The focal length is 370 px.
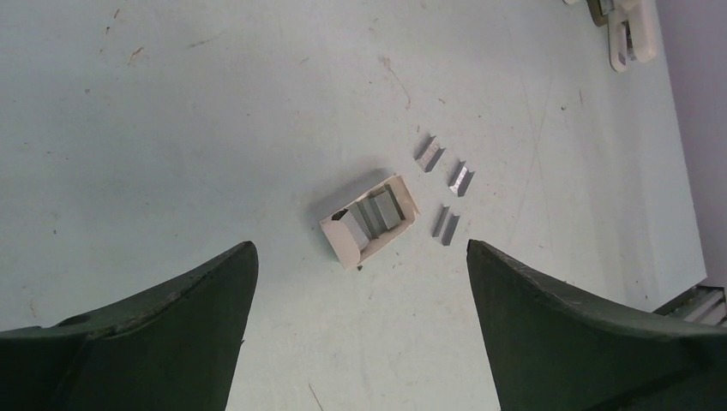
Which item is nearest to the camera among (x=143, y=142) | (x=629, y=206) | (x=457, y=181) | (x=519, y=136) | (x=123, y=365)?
(x=123, y=365)

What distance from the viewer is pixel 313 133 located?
21.9 centimetres

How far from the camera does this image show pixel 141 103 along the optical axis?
17.0 cm

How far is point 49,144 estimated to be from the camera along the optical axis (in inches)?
5.89

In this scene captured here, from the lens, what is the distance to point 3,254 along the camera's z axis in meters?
0.14

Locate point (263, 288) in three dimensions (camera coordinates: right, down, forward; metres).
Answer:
(-0.053, 0.043, 0.192)

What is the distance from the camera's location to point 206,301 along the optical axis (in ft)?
0.33

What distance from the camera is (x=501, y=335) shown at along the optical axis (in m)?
0.11

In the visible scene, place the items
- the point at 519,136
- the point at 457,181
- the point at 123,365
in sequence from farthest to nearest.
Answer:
the point at 519,136, the point at 457,181, the point at 123,365

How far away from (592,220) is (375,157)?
0.950 ft

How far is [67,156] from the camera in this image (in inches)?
6.00

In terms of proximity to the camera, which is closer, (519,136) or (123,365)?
(123,365)

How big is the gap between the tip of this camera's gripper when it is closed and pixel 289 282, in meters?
0.07

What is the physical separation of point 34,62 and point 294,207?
4.99 inches

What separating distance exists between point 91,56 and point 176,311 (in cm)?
14.1

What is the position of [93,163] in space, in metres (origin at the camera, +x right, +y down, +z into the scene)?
(-0.117, -0.019, 0.157)

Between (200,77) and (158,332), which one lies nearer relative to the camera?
(158,332)

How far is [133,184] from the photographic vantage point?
16.4 centimetres

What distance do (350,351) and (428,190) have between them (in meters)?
0.12

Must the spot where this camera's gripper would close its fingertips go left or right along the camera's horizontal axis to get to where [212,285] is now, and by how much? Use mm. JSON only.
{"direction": "left", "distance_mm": 42}

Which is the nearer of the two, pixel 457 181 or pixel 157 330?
pixel 157 330

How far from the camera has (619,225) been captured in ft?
1.42

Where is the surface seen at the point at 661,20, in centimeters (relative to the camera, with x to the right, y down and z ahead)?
(51.4, -32.3, 63.3)

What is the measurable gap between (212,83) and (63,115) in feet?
0.21

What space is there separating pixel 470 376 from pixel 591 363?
0.22 m

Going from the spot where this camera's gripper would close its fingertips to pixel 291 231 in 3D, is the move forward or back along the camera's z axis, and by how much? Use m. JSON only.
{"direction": "forward", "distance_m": 0.054}

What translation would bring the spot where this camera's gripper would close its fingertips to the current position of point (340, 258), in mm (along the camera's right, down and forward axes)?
(-12, 10, 54)
